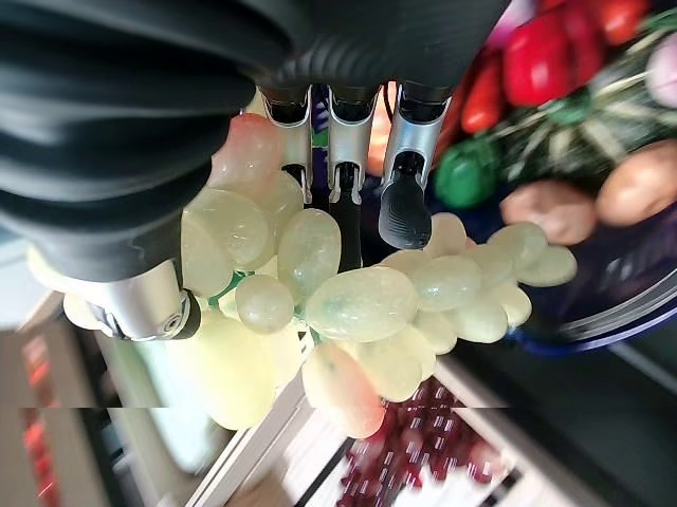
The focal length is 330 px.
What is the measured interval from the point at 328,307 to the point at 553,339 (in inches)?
11.77

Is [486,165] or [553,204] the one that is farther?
[486,165]

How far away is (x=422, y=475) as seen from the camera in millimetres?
368

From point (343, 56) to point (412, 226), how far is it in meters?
0.05

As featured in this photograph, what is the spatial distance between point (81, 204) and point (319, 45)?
0.05 meters

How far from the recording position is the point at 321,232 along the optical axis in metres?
0.11

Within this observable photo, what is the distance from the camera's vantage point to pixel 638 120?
1.076 ft

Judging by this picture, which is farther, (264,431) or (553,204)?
(264,431)

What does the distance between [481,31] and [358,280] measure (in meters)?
0.06

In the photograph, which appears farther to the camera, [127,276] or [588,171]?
[588,171]

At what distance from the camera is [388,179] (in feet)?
0.41

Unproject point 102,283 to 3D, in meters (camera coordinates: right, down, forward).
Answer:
(-0.039, 0.002, 0.060)

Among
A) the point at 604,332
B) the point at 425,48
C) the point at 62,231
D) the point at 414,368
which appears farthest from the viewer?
the point at 604,332

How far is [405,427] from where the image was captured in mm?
374

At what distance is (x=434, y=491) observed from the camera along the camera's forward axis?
14.45 inches

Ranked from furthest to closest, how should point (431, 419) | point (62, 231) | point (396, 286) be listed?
point (431, 419), point (396, 286), point (62, 231)

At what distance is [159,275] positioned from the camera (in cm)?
6.7

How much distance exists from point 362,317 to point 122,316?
0.06 meters

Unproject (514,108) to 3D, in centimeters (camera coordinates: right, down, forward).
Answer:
(22.6, -19.5, 39.4)

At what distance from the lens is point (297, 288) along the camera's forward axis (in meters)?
0.11

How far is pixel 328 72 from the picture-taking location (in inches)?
2.99

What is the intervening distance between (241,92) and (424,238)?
7.3 centimetres

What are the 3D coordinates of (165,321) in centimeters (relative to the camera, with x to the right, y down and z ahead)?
(-3.6, 1.1, 7.7)
